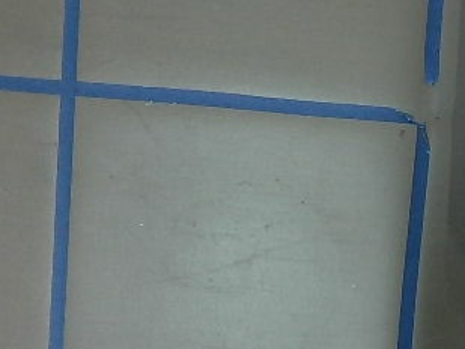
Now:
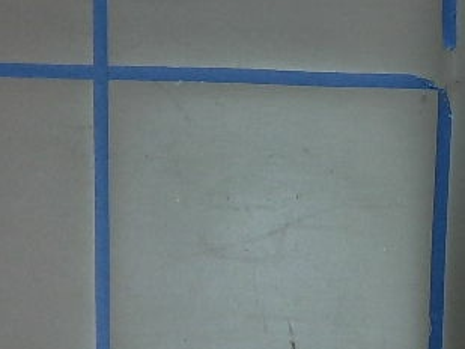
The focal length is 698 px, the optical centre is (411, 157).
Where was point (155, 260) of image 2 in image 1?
[115, 286]
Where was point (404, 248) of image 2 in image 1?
[373, 286]
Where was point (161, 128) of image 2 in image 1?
[128, 149]
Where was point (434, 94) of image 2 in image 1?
[412, 129]
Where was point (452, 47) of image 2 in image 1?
[433, 82]
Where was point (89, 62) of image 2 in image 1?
[57, 77]
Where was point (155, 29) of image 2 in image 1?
[128, 46]
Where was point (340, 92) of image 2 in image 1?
[316, 122]
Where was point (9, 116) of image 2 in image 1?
out of view
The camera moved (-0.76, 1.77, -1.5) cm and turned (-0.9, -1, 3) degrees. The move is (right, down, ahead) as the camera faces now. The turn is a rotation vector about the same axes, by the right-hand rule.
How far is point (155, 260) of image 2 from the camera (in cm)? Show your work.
In image 1: (115, 286)
Lens distortion: small
Corrected for the turn = (115, 286) rotated by (0.9, 1, -3) degrees = (137, 289)
Parallax in y = 289 - 260 = 29 px
Pixels from centre = 289 - 157 = 132 px
Depth = (focal length * move down - pixels from centre * move ahead) / parallax = (698 * 1.77 - 132 * (-1.5)) / 29 = (1235.46 - (-198)) / 29 = 1433.46 / 29 = 49.4 cm
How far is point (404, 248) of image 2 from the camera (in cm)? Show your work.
In image 1: (373, 286)
Lens distortion: small
Corrected for the turn = (373, 286) rotated by (0.9, 1, -3) degrees = (392, 276)
Parallax in y = 276 - 248 = 28 px
Pixels from centre = 276 - 157 = 119 px
Depth = (focal length * move down - pixels from centre * move ahead) / parallax = (698 * 1.77 - 119 * (-1.5)) / 28 = (1235.46 - (-178.5)) / 28 = 1413.96 / 28 = 50.5 cm
